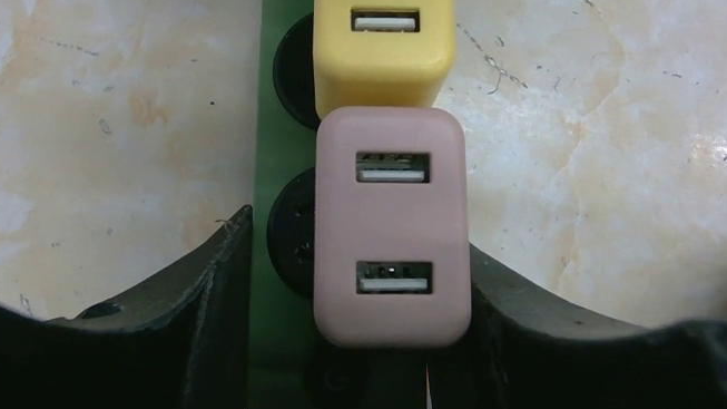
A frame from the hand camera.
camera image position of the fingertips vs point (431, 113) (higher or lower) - lower
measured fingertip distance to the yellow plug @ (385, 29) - 7.5 cm
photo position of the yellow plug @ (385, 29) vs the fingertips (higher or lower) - higher
